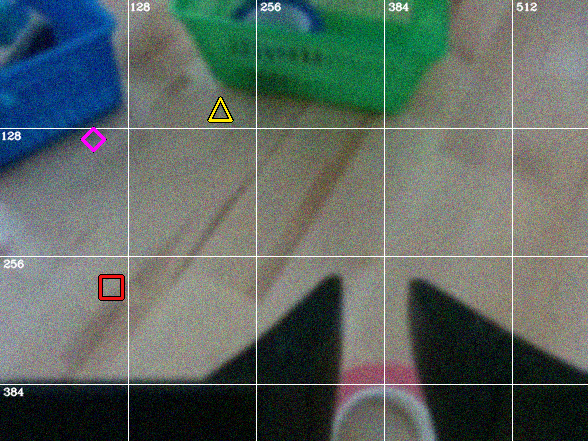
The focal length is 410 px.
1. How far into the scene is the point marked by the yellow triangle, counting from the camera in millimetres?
Approximately 270 millimeters.
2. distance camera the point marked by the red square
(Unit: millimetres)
Approximately 211 millimeters.
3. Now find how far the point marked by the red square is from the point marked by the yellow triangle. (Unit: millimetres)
Approximately 127 millimeters.
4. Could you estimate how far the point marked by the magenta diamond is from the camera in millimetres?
Approximately 258 millimeters.
